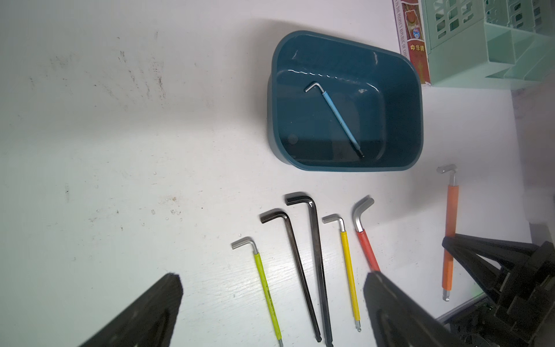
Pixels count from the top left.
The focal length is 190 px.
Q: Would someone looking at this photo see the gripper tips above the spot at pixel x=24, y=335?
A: yes
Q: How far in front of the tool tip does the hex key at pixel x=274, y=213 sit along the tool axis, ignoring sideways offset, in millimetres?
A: 164
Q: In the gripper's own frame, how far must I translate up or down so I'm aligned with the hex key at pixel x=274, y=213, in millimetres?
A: 91 down
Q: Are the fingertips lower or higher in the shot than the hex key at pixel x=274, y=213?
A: lower
